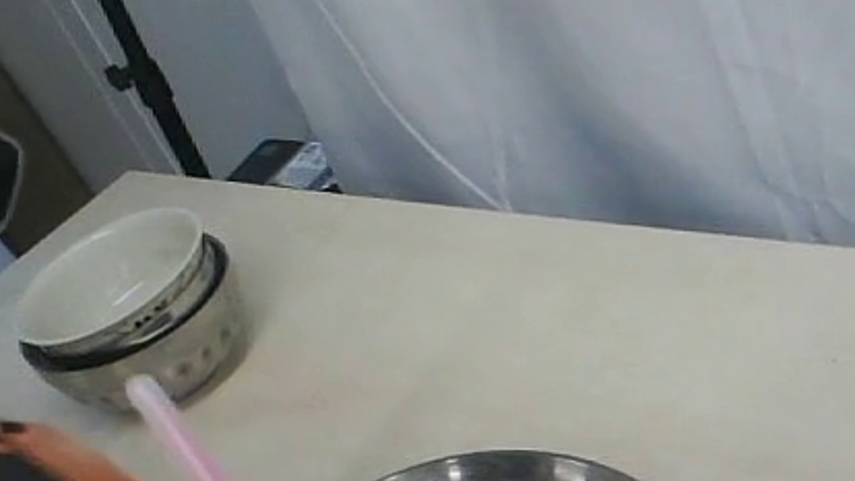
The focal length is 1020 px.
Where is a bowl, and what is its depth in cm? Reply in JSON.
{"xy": [114, 285], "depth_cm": 64.7}
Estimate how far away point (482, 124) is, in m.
0.787
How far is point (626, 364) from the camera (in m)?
0.570
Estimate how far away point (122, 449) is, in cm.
63.9
